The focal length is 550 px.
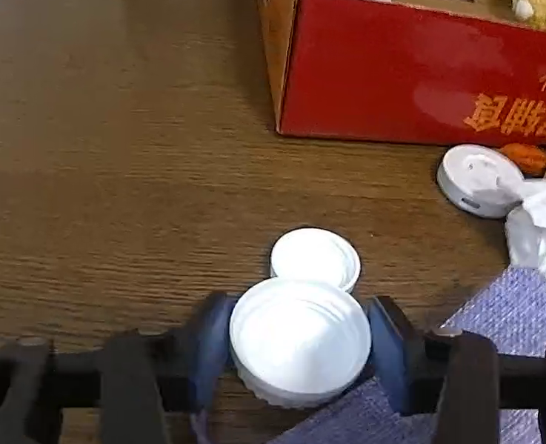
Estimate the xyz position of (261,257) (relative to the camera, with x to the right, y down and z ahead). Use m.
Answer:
(-0.004, 0.013, 0.197)

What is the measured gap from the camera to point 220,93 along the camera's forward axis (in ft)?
0.884

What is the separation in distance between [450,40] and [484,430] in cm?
18.1

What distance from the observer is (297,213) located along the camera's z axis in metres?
0.215

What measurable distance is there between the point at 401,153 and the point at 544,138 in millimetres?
80

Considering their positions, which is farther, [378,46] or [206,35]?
[206,35]

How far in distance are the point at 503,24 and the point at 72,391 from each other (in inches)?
8.18

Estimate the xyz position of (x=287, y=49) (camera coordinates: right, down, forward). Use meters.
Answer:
(0.005, -0.070, 0.218)

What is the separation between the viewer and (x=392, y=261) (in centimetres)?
20.4

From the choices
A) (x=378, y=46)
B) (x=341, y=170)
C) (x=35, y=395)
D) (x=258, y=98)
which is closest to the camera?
(x=35, y=395)

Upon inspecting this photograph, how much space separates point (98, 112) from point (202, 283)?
11.0cm

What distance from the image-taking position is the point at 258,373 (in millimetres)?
136

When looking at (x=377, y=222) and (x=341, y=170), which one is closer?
(x=377, y=222)

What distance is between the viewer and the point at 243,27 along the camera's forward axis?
0.326 meters

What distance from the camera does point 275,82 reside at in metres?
0.252

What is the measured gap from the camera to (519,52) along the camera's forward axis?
218 mm

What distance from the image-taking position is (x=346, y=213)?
21.8 centimetres

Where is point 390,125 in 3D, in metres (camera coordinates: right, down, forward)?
(0.054, -0.044, 0.245)

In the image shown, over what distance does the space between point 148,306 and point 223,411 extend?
45 mm

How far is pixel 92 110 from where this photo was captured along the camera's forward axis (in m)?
0.247

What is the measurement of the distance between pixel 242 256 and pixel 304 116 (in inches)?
3.05

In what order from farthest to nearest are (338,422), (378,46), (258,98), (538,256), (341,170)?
(258,98)
(341,170)
(378,46)
(538,256)
(338,422)

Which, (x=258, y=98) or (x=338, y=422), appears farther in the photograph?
(x=258, y=98)
